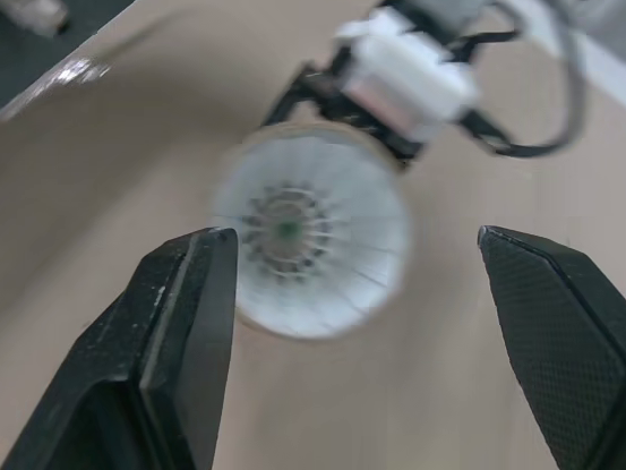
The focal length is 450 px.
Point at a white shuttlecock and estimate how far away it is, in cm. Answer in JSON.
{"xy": [309, 225], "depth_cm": 16.1}
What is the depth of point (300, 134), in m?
0.146
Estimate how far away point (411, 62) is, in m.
0.159
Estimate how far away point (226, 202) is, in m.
0.151
